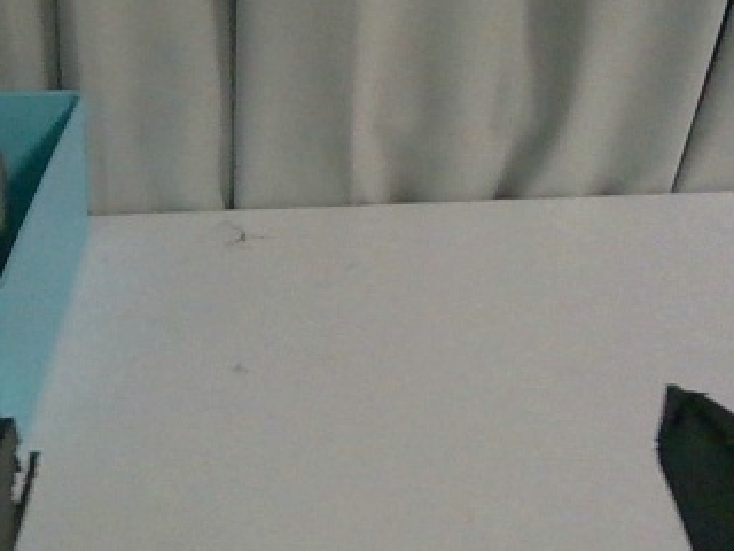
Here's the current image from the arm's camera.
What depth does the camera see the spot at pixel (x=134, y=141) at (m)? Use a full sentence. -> From where the picture was taken, the spot at pixel (x=134, y=141) is about 0.594 m away.
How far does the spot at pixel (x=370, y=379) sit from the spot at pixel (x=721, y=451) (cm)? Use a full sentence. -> Measured in 3D, the distance from the spot at pixel (x=721, y=451) to the spot at pixel (x=370, y=379) is 41.5 cm.
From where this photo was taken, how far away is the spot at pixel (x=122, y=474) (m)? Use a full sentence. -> The spot at pixel (x=122, y=474) lies at roughly 0.438 m from the camera.
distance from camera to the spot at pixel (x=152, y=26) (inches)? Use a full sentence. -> The spot at pixel (x=152, y=26) appears at a camera distance of 21.7 in.
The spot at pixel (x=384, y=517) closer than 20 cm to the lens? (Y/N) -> N
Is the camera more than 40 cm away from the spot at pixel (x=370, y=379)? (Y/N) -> Y
